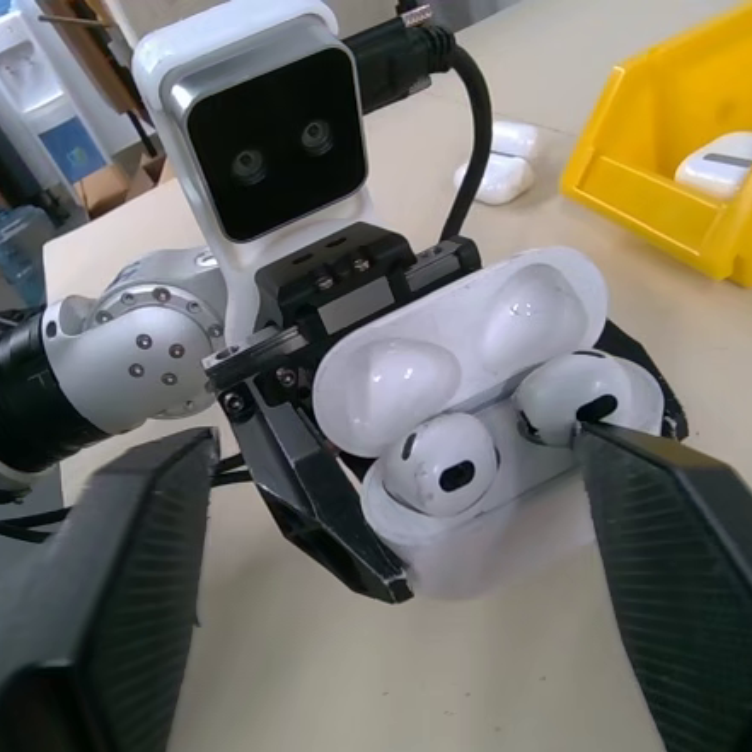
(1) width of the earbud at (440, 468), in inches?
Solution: 0.7
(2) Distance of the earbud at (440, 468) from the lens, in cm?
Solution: 10.7
